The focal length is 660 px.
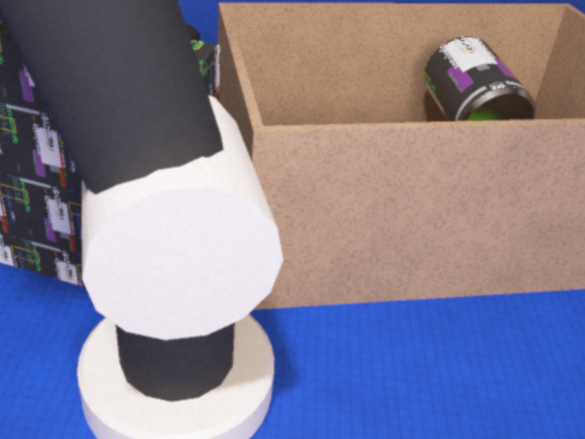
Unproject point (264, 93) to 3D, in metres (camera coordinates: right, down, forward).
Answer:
(-0.031, -0.137, 0.714)

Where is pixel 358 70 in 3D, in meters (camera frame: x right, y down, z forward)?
(0.071, -0.162, 0.718)

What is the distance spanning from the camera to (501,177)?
515 mm

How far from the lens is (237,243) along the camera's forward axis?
34.0 cm

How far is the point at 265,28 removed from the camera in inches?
26.35

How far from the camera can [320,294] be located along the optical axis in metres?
0.56

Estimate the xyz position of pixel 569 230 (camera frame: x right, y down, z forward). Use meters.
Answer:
(0.229, 0.009, 0.564)

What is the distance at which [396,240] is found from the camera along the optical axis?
535 millimetres

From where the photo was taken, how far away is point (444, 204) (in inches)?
20.51

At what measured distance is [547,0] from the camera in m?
1.29

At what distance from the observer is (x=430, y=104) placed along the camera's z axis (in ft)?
2.50

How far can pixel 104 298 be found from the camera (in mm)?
340

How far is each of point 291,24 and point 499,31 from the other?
9.07 inches
